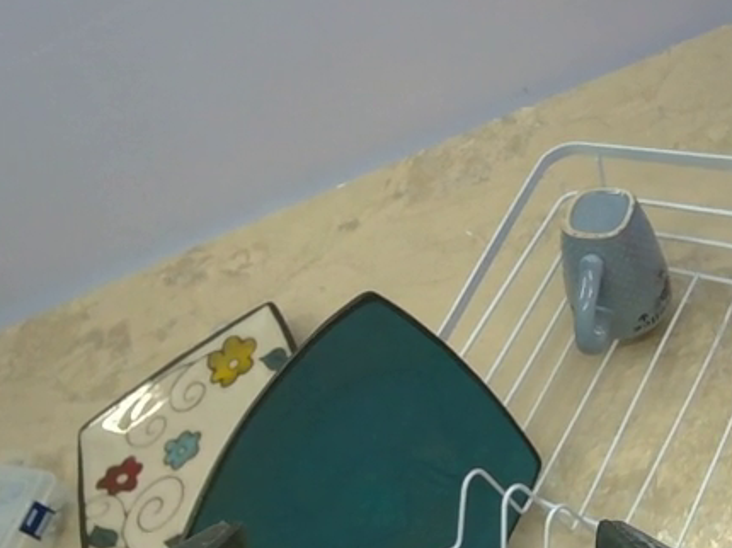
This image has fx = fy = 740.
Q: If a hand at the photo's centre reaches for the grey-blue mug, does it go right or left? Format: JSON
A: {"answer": "right"}
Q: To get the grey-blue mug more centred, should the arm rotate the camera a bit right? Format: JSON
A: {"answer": "yes"}
